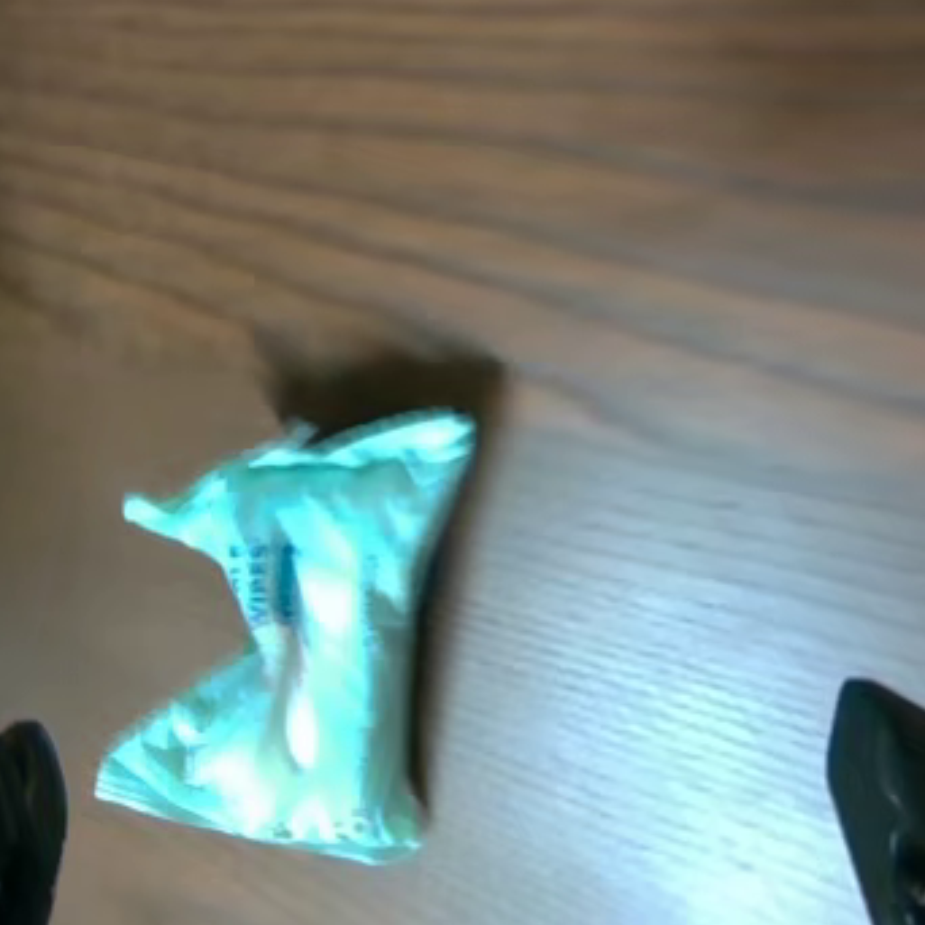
- What is the depth gap between the gripper fingertips and the teal wrapper at column 269, row 758, along the approach direction only?
- 90 millimetres
- is the gripper right of the teal wrapper at column 269, row 758
Write 1 for yes and 0 for no.
- 1
